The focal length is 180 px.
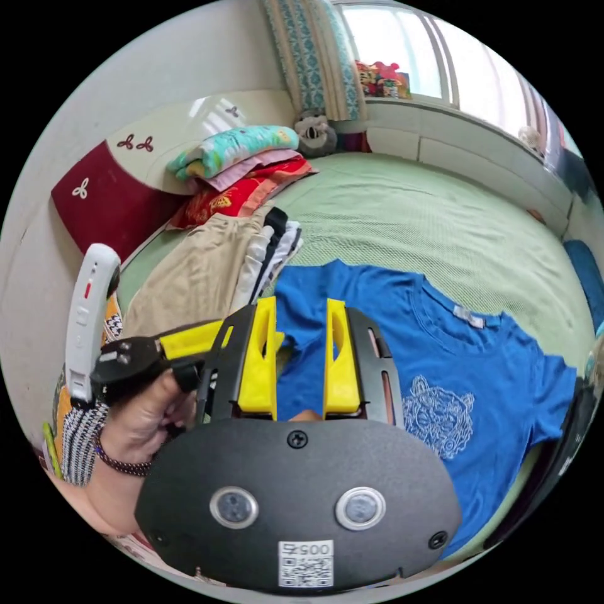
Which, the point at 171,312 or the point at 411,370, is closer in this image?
the point at 411,370

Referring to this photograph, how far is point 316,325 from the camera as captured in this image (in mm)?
260

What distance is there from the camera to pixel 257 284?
0.283 metres

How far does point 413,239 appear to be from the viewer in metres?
0.349

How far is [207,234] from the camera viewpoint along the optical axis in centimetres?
32.8

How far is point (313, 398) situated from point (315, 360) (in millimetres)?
52

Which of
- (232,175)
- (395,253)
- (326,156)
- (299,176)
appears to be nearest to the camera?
(395,253)

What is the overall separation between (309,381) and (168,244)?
751 millimetres

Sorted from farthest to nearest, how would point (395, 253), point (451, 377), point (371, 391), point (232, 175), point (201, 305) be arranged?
point (232, 175) > point (395, 253) > point (201, 305) > point (451, 377) > point (371, 391)

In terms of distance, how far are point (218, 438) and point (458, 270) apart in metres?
0.441

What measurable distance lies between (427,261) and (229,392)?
0.396 metres

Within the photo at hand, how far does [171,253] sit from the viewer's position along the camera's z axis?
32.1 centimetres

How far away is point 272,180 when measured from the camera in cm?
59.0

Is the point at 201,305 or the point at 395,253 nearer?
the point at 201,305

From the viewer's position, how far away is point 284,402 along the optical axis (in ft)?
0.701

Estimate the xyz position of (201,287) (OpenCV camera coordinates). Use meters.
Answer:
(-0.175, -0.033, 0.271)

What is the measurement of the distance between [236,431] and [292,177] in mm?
838

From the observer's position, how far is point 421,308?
0.249m

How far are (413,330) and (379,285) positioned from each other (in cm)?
9.4

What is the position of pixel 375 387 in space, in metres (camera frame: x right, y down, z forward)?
(0.030, 0.033, 0.065)

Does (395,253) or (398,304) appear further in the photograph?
(395,253)

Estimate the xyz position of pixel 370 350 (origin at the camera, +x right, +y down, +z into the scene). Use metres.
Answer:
(0.033, 0.021, 0.080)

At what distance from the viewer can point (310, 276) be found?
326mm
